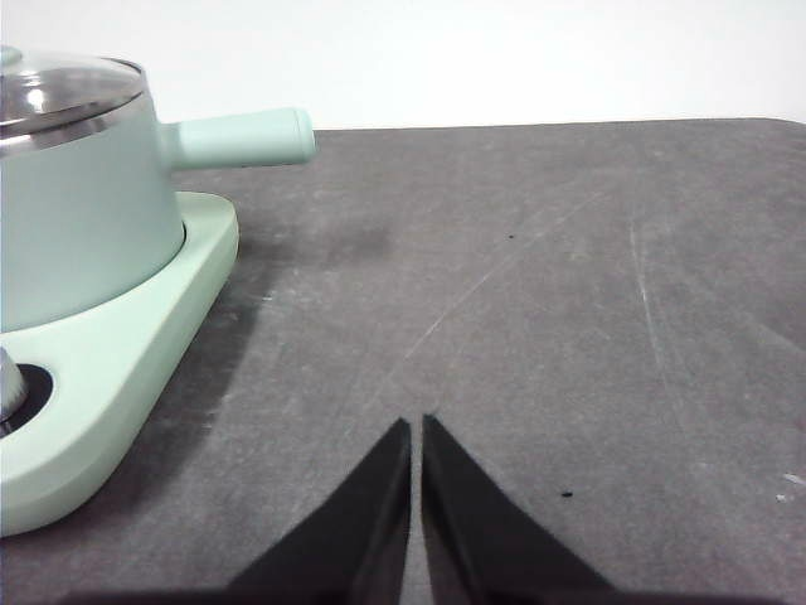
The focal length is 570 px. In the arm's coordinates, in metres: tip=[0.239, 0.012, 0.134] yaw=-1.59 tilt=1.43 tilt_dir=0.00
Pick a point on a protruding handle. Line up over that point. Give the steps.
Protruding handle: at (241, 138)
Where the gripper would land: below the picture
Gap right in the picture ≈ -0.096 m
Gap up in the picture ≈ 0.226 m
Picture right, in the arm's axes = (cos(yaw), sin(yaw)) = (cos(-1.59), sin(-1.59)) = (-0.019, -1.000)
Picture up, in the arm's axes = (-sin(yaw), cos(yaw)) = (1.000, -0.019)
Move = gap right × picture right + gap up × picture up = -0.096 × (-0.019, -1.000) + 0.226 × (1.000, -0.019) = (0.228, 0.092) m
Goal = tip + move = (0.239, 0.012) + (0.228, 0.092) = (0.467, 0.104) m
Length of the move = √(0.228² + 0.092²) = 0.246 m
Lined up already (within 0.02 m)? 0.246 ≥ 0.02, so no
